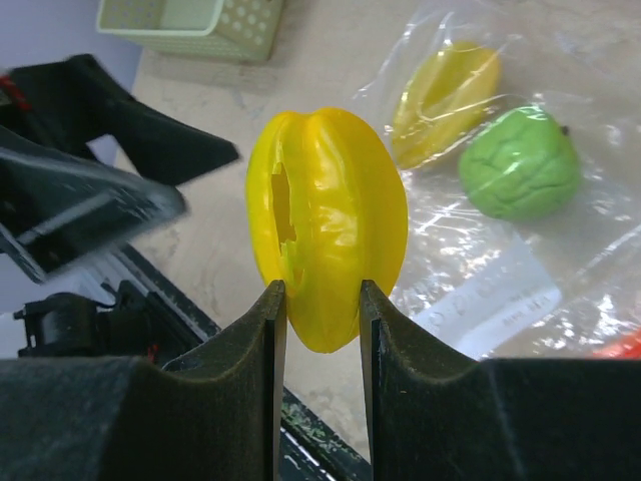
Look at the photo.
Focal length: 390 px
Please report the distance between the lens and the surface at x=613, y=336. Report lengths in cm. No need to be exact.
24

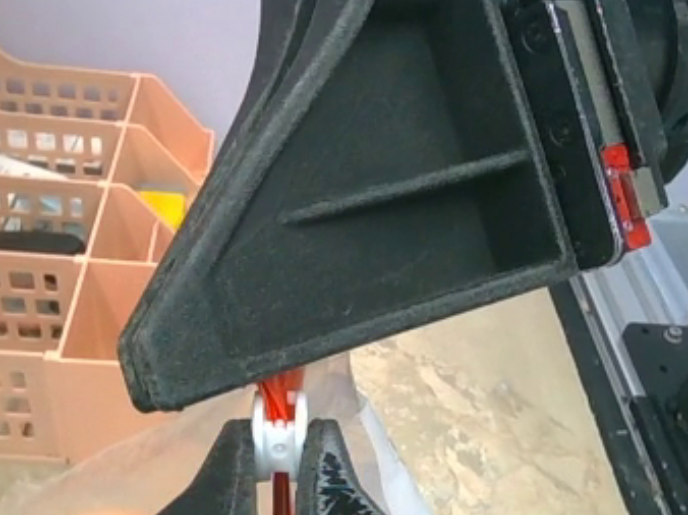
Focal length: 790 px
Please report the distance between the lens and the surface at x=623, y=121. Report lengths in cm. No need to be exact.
15

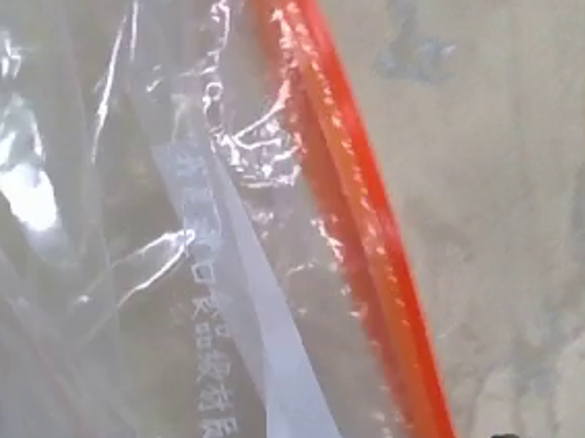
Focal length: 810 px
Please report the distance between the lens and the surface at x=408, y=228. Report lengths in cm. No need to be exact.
28

